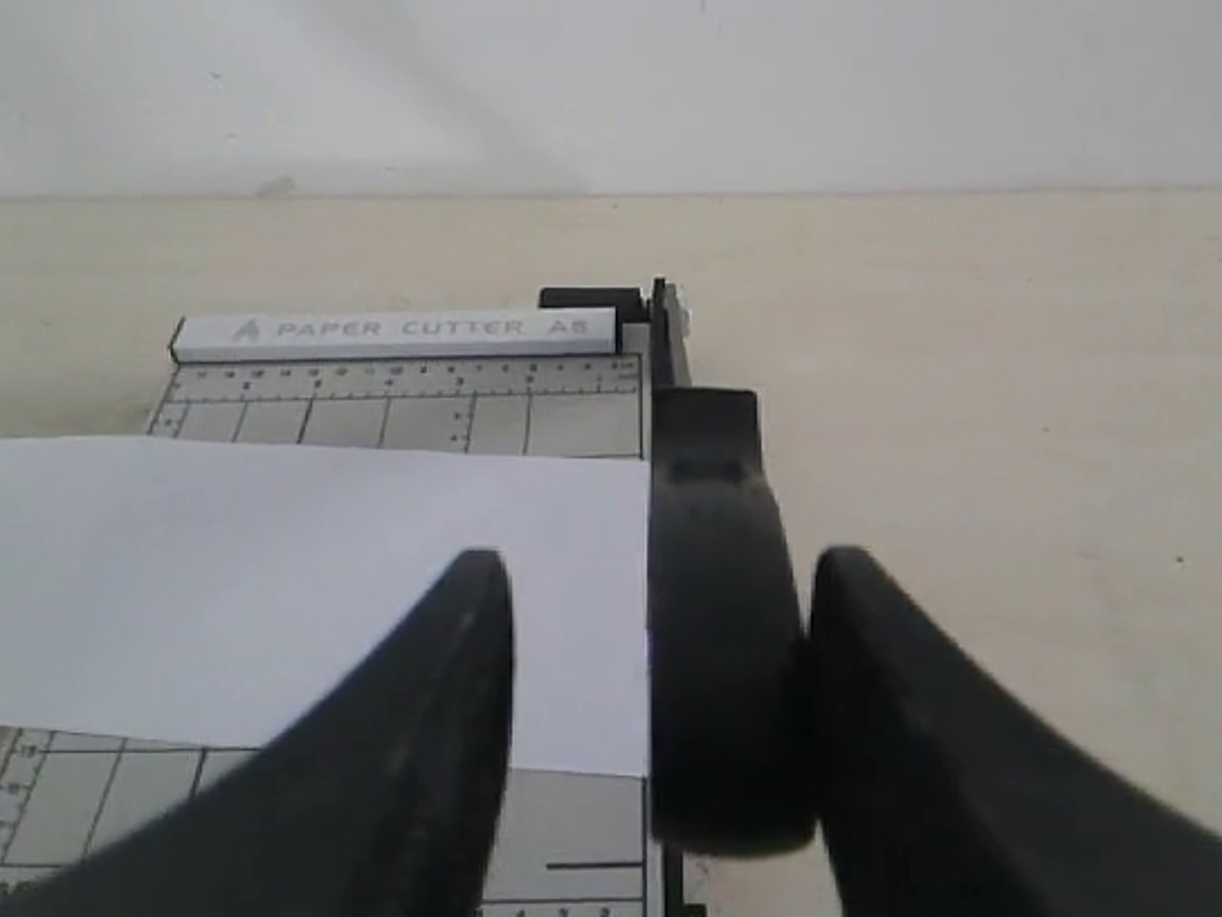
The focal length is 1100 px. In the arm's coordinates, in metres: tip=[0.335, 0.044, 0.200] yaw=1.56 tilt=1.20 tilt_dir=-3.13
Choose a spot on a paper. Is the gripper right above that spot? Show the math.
Paper: at (156, 589)
Going straight down, the gripper lands at: (662, 625)
Gap right in the picture ≈ -0.158 m
Gap up in the picture ≈ 0.131 m
Picture right, in the arm's axes = (cos(yaw), sin(yaw)) = (cos(1.56), sin(1.56)) = (0.011, 1.000)
Picture up, in the arm's axes = (-sin(yaw), cos(yaw)) = (-1.000, 0.011)
Move = gap right * picture right + gap up * picture up = -0.158 * (0.011, 1.000) + 0.131 * (-1.000, 0.011) = (-0.133, -0.157) m
Target = tip + move = (0.335, 0.044) + (-0.133, -0.157) = (0.202, -0.113) m
Length of the move = sqrt((-0.133)^2 + (-0.157)^2) = 0.206 m
Lined up (within 0.02 m)? 0.206 >= 0.02, so no
